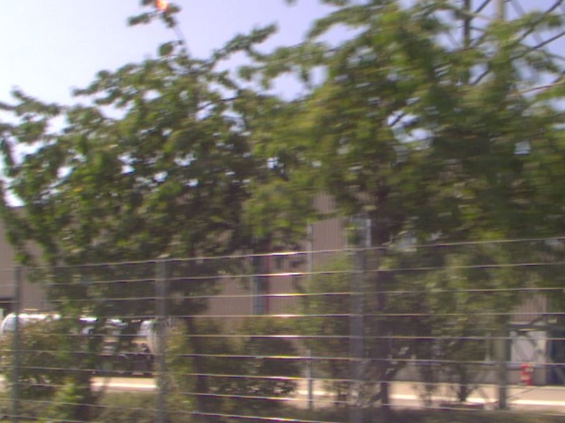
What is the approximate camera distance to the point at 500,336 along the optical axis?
40.3ft

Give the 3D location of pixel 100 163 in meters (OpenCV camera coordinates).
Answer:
(-2.29, -0.56, 10.27)

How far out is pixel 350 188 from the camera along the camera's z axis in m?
9.30

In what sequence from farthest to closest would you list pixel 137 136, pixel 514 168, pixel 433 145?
pixel 137 136, pixel 433 145, pixel 514 168

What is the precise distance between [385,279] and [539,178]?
2486mm

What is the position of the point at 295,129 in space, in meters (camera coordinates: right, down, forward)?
(0.13, -0.70, 7.22)

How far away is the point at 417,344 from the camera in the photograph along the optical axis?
11934mm

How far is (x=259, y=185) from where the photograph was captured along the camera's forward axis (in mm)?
9319

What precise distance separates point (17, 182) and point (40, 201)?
64 centimetres

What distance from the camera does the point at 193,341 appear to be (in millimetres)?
11757

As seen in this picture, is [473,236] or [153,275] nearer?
[473,236]

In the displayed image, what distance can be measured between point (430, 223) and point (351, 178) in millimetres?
2203

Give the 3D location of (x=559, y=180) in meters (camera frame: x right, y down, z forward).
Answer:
(2.67, -0.30, 7.43)

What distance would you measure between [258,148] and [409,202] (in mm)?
2996

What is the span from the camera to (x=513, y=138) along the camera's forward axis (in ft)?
25.4

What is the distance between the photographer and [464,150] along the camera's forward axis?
25.5 ft

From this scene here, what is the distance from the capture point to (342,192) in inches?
349

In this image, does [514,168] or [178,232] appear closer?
[514,168]

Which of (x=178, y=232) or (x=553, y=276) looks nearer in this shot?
(x=553, y=276)

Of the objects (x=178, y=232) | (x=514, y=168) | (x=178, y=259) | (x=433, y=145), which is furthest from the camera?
(x=178, y=232)

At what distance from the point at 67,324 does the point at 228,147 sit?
385 centimetres

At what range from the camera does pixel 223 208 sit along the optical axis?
12191 mm

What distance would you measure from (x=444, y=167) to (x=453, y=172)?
6.05 ft
